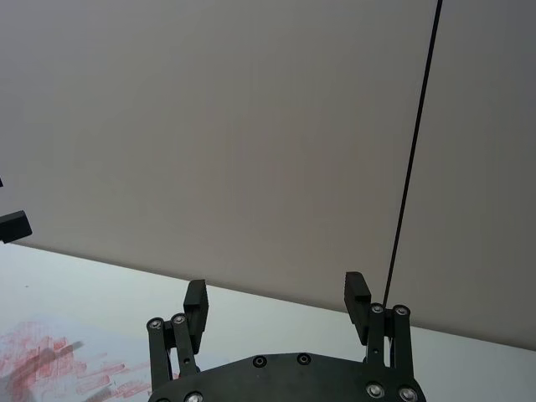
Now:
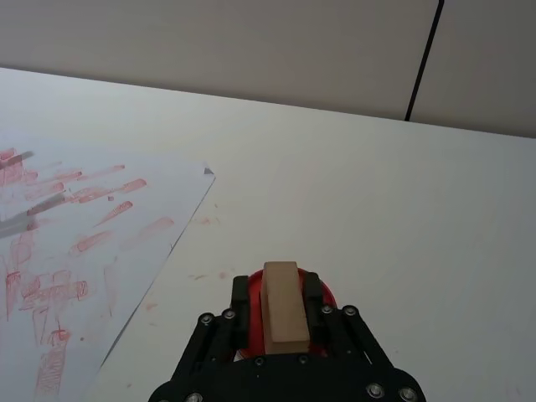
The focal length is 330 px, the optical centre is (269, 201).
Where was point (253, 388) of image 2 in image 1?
on the gripper
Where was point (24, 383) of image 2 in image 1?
out of view
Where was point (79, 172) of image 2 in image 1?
[122, 365]
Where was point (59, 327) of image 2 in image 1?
out of view
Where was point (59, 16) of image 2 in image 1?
[116, 224]
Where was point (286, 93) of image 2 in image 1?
[287, 291]
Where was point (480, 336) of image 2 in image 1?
out of view
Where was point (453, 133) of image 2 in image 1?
[418, 332]
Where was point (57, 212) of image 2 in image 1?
out of view
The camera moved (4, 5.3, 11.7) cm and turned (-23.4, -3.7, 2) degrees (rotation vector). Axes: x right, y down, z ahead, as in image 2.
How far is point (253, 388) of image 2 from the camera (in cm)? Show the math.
In image 1: it moves with the camera, so can't triangulate
Estimated depth ~ 9.8 cm
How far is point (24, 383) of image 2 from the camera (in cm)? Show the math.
In image 1: out of view, so can't triangulate
Estimated depth ~ 18.2 cm
